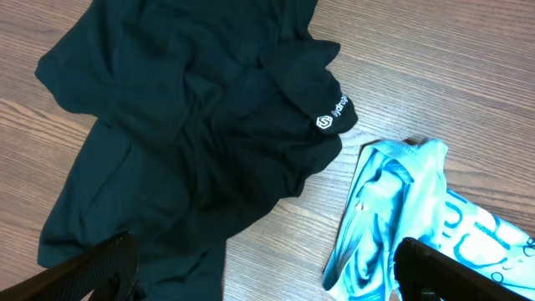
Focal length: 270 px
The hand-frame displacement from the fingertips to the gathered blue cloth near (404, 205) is 16 centimeters right, 13 centimeters down and 19 centimeters forward.
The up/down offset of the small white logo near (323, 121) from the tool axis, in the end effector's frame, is 4 centimeters down.
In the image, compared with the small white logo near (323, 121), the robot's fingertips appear lower.
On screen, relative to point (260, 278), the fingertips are higher.
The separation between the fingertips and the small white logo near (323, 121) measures 25 centimeters.
